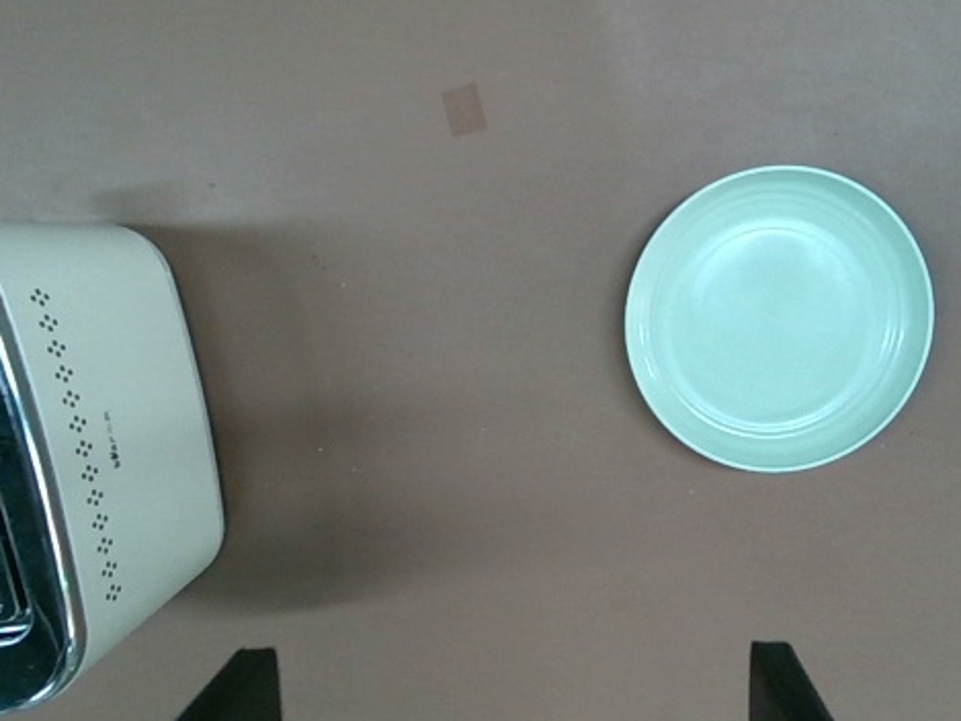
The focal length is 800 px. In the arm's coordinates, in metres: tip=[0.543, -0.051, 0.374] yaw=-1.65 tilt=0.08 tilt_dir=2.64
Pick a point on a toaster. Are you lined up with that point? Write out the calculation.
Toaster: at (64, 498)
Spot straight below the gripper: (573, 362)
Error right in the image ≈ -0.246 m
Error up in the image ≈ -0.037 m
Image right, in the arm's axes = (cos(yaw), sin(yaw)) = (cos(-1.65), sin(-1.65)) = (-0.079, -0.997)
Image up, in the arm's axes = (-sin(yaw), cos(yaw)) = (0.997, -0.079)
Move = error right × image right + error up × image up = -0.246 × (-0.079, -0.997) + (-0.037) × (0.997, -0.079) = (-0.017, 0.248) m
Target = tip + move = (0.543, -0.051) + (-0.017, 0.248) = (0.526, 0.197) m
Length of the move = √((-0.017)² + 0.248²) = 0.249 m
Lined up (within 0.02 m)? 0.249 ≥ 0.02, so no
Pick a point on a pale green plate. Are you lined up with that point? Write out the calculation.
Pale green plate: at (779, 298)
Spot straight below the gripper: (573, 362)
Error right in the image ≈ 0.138 m
Error up in the image ≈ 0.043 m
Image right, in the arm's axes = (cos(yaw), sin(yaw)) = (cos(-1.65), sin(-1.65)) = (-0.079, -0.997)
Image up, in the arm's axes = (-sin(yaw), cos(yaw)) = (0.997, -0.079)
Move = error right × image right + error up × image up = 0.138 × (-0.079, -0.997) + 0.043 × (0.997, -0.079) = (0.032, -0.141) m
Target = tip + move = (0.543, -0.051) + (0.032, -0.141) = (0.575, -0.192) m
Length of the move = √(0.032² + (-0.141)²) = 0.145 m
Lined up (within 0.02 m)? 0.145 ≥ 0.02, so no
